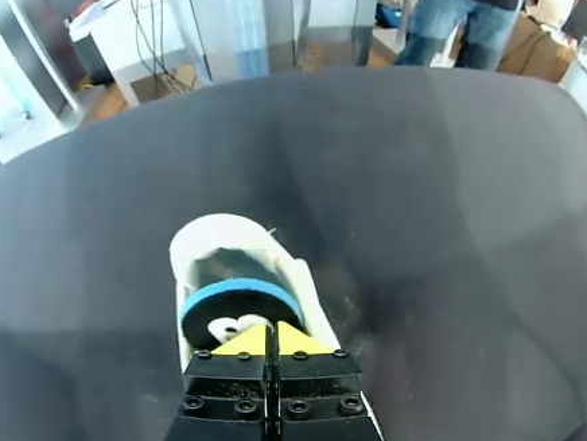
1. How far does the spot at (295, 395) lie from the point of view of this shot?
0.076 m
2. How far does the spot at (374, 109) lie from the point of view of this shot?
0.320 m
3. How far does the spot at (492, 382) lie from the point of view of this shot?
0.180 m
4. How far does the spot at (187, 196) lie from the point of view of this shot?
0.268 m
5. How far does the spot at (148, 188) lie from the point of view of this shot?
0.273 m
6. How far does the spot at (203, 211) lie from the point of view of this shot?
0.260 m
